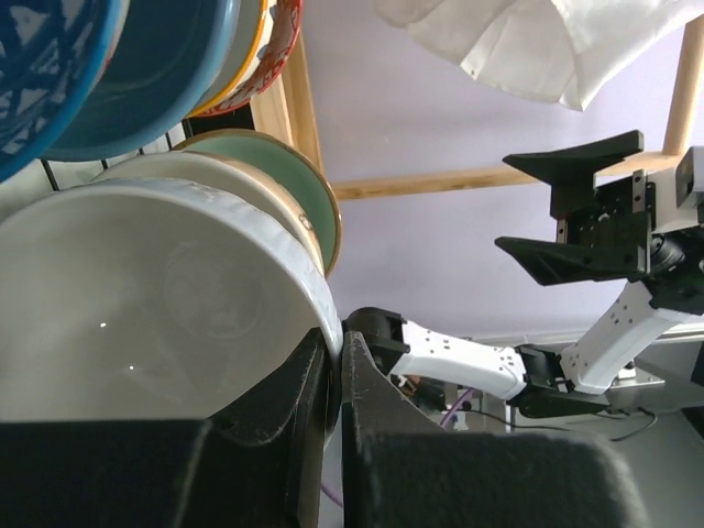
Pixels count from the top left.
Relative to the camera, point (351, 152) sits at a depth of seventy-six centimetres.
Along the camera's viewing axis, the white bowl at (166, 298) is sixteen centimetres out.
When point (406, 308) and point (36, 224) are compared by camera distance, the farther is point (406, 308).
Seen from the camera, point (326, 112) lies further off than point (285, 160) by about forty-eight centimetres.
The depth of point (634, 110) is seventy-one centimetres.
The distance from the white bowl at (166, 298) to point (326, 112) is sixty-three centimetres.
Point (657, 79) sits sixty-eight centimetres from the camera.
